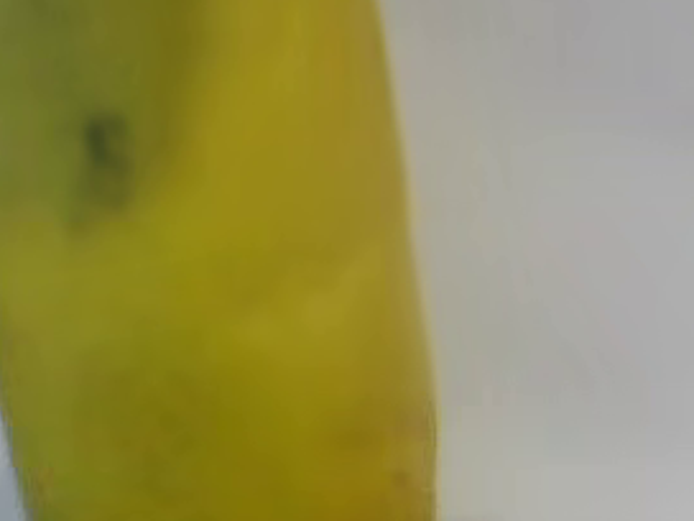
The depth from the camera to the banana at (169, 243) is 8 cm.
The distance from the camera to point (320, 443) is 9 cm.
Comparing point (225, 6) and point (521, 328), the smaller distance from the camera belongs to point (225, 6).
